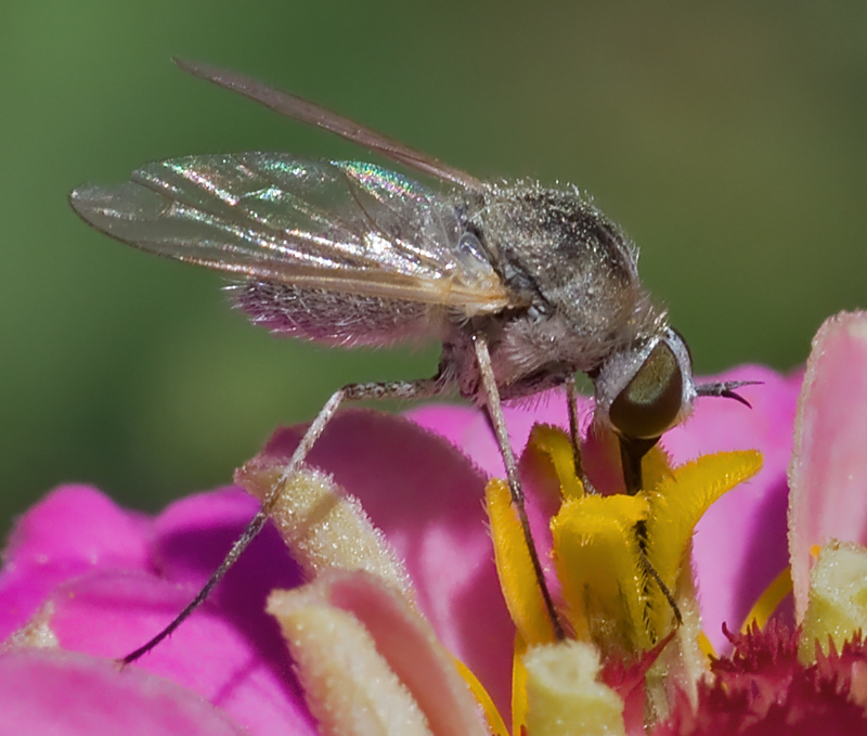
Prompt: What is the Euclidean distance between the point at (621, 479) and the bee fly @ (417, 283)? In mm, please. Don't use digits.
Response: Four millimetres.

Prompt: More than 40 millimetres between the camera and the bee fly?
Response: No.

Prompt: Distance of the point at (538, 492) from the lens? In mm, please. Don't use digits.
Response: Twenty-nine millimetres.

Prompt: Estimate depth: the point at (777, 540). In mm, please. Don't use digits.
Response: Thirty-one millimetres.

Prompt: Say how far the point at (538, 492) is from the point at (770, 499). In mm, please. Don't use digits.
Response: Five millimetres.

Prompt: How far away does the point at (770, 499) sit from the point where this was shot? In mm, please. Don't use digits.
Response: Thirty-two millimetres.

Prompt: Need depth of the point at (621, 479) from the camera. In mm, please. Don't use digits.
Response: Twenty-nine millimetres.

